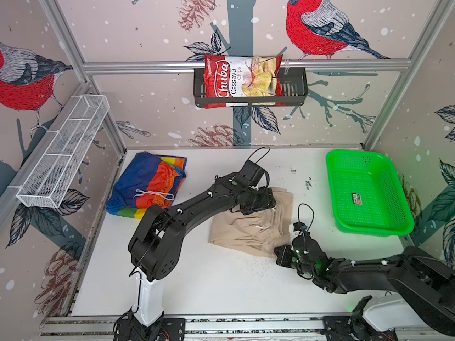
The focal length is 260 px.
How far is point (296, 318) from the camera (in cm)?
77.6
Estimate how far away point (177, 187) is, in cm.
108.6
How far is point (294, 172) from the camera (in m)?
1.16
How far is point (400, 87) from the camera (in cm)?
102.0
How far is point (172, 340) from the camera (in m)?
0.72
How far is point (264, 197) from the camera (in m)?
0.81
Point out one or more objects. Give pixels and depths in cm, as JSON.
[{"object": "black wire basket", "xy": [295, 92], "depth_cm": 97.2}, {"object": "white wire mesh shelf", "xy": [82, 115], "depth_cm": 92.2}]
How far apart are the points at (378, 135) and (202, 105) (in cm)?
84.2
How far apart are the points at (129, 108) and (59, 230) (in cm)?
56.5
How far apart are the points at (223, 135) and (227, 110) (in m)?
0.14
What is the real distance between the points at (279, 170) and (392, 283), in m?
0.72
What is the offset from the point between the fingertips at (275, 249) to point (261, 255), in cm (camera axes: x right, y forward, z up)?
-5.1, -2.0, -1.5
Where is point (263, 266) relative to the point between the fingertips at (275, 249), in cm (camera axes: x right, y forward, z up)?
-4.4, -3.3, -4.7
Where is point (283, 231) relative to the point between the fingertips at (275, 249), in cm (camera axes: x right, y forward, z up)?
2.6, -1.5, 6.7
